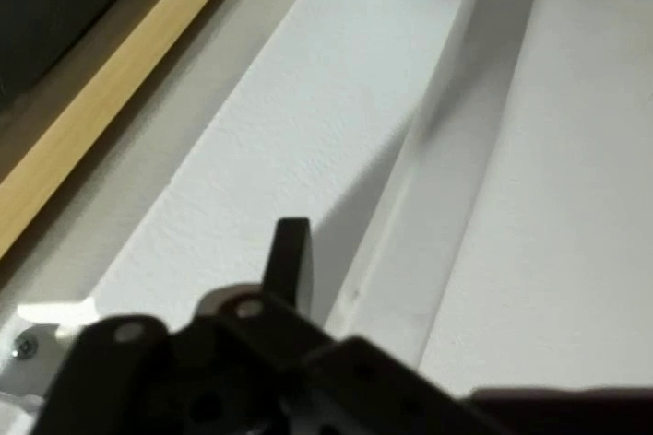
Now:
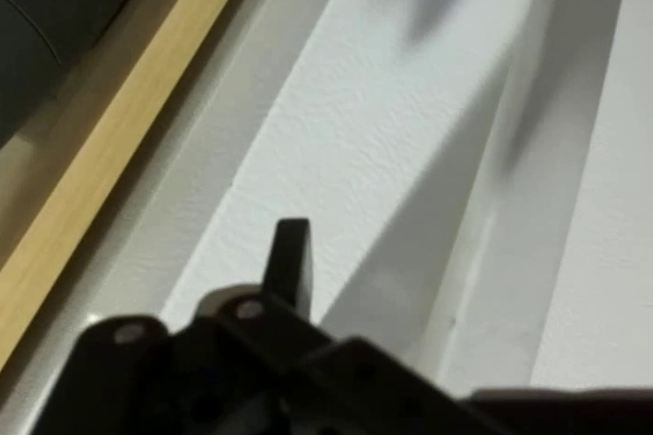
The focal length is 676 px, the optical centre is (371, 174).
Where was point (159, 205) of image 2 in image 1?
[96, 209]
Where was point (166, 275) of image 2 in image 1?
[100, 260]
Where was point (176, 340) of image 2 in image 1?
on the gripper
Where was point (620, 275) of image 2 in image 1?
[514, 312]
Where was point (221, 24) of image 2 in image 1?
[169, 61]
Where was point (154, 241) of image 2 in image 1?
[89, 236]
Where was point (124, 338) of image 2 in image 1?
on the gripper
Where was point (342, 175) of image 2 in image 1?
[270, 188]
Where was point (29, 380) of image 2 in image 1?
out of view
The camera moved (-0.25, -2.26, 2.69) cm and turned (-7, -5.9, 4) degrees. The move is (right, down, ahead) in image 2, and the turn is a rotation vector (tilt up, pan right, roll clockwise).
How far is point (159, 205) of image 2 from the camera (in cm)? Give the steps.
Same point in image 1: (96, 209)
Lens distortion: small
Without the rotation = (96, 209) rotated by (7, 5.9, -4) degrees = (174, 143)
Parallax in y = 143 − 205 = -62 px
Pixels from centre = 143 − 174 = -31 px
Depth = (focal length × move down − pixels from centre × move ahead) ÷ parallax = (676 × (-2.26) − (-31) × 2.69) ÷ (-62) = (-1527.76 − (-83.39)) ÷ (-62) = -1444.37 ÷ (-62) = 23.3 cm
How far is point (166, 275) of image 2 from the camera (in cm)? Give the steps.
Same point in image 1: (100, 260)
Lens distortion: small
Without the rotation = (100, 260) rotated by (7, 5.9, -4) degrees = (183, 191)
Parallax in y = 191 − 275 = -84 px
Pixels from centre = 191 − 174 = 17 px
Depth = (focal length × move down − pixels from centre × move ahead) ÷ parallax = (676 × (-2.26) − 17 × 2.69) ÷ (-84) = (-1527.76 − 45.73) ÷ (-84) = -1573.49 ÷ (-84) = 18.7 cm
